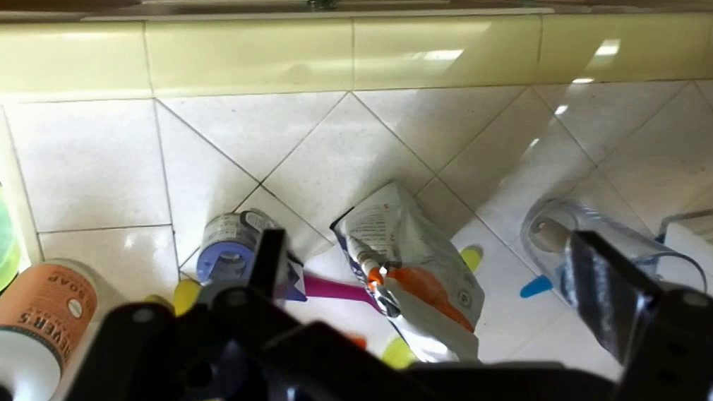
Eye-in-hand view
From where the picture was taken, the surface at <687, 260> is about 486 millimetres away.
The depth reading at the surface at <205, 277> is 396 millimetres.
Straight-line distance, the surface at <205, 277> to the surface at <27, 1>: 1057 millimetres.
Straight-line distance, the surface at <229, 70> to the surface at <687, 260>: 433 millimetres.
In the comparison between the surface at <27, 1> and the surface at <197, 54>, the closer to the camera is the surface at <197, 54>.
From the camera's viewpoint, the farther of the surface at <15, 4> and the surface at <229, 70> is the surface at <15, 4>.
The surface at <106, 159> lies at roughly 398 millimetres from the camera.
